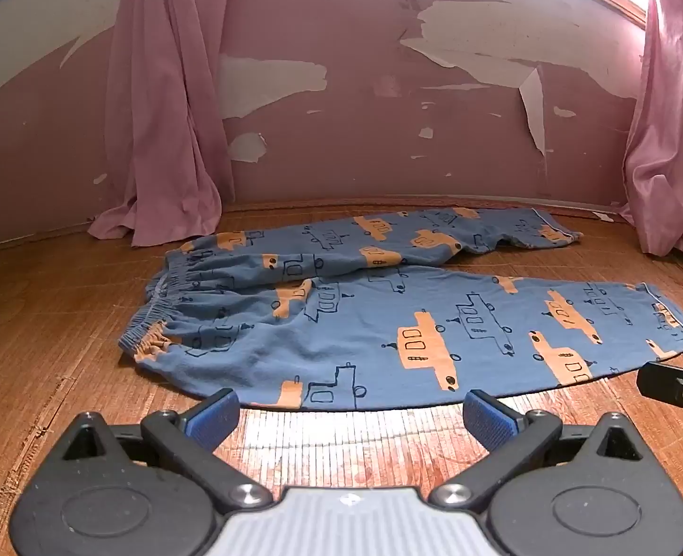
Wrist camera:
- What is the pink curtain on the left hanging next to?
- The pink curtain on the left hangs next to the wall with peeling paint.
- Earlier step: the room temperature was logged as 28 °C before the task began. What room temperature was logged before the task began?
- 28 °C
- Does the camera see the pink peeling wall @ [371, 135] at a greater distance than the spot @ [348, 442]? Answer yes or no.
- yes
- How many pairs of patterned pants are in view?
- One pair
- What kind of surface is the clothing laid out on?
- A brown wooden surface
